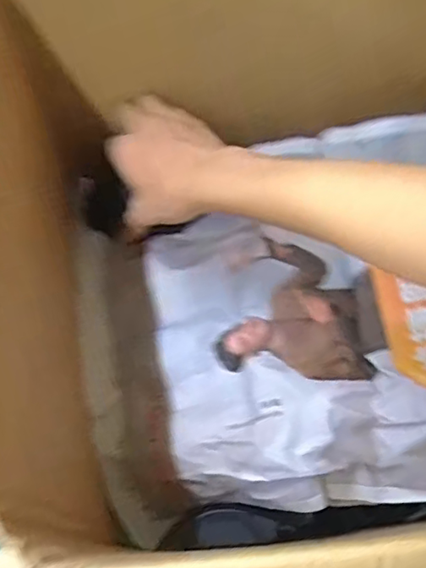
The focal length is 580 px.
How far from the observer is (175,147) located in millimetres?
475

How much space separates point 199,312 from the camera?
1.725 ft

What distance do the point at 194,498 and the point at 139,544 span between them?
0.214ft

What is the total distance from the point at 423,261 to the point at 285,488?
220 millimetres

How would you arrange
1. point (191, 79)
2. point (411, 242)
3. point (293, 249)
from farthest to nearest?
point (191, 79) > point (293, 249) > point (411, 242)

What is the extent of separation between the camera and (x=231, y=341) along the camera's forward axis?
0.51 metres

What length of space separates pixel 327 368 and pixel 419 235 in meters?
0.19

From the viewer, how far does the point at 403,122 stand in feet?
1.84

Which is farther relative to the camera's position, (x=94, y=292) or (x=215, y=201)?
(x=94, y=292)

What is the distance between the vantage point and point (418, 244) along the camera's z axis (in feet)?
1.07

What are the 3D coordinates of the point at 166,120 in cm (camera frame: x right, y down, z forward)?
(-3.5, -12.3, 50.0)

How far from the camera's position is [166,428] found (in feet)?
1.60

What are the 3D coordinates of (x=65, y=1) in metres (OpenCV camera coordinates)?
(-0.121, -0.228, 0.565)

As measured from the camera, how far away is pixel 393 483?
0.46m

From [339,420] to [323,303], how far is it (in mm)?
105

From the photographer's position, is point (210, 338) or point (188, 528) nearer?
point (188, 528)

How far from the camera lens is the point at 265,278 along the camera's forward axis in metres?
0.53

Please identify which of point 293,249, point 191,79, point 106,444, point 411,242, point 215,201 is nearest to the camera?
point 411,242

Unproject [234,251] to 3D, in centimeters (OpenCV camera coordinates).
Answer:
(2.1, -2.7, 54.6)

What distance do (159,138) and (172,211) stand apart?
0.06 meters

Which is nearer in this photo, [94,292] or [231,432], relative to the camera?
[231,432]

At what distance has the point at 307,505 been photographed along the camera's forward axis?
1.465ft

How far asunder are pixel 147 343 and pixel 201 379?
0.198 ft
